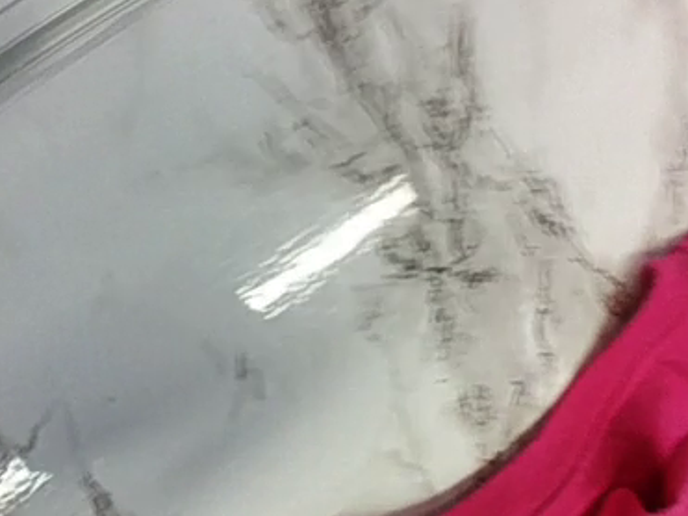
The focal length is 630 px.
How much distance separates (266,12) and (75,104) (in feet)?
0.169

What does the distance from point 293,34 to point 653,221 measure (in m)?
0.139

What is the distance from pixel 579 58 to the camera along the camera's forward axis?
0.596ft

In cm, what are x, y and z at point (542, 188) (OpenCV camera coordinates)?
(6.0, -2.1, 18.1)

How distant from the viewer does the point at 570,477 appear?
18.5 cm

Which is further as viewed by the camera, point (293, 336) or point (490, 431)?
point (490, 431)

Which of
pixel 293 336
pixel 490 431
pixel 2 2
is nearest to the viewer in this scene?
pixel 2 2

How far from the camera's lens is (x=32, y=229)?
132 millimetres

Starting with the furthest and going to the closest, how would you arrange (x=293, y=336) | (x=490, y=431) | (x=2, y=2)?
1. (x=490, y=431)
2. (x=293, y=336)
3. (x=2, y=2)

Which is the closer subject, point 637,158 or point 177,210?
point 177,210

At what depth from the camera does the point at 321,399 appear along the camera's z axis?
162 mm

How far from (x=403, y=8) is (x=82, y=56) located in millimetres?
84

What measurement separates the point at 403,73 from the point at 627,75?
3.39 inches

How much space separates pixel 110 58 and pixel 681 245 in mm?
193

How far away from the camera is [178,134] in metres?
0.142

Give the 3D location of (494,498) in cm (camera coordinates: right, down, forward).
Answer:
(4.6, 7.3, 17.9)

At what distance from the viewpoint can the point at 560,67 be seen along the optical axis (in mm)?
179

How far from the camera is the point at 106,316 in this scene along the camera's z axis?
0.460ft

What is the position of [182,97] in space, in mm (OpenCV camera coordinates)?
(-38, -38, 141)

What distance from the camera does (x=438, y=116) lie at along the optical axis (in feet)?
0.543

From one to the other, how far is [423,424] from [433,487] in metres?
0.022

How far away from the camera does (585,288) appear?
0.629 feet
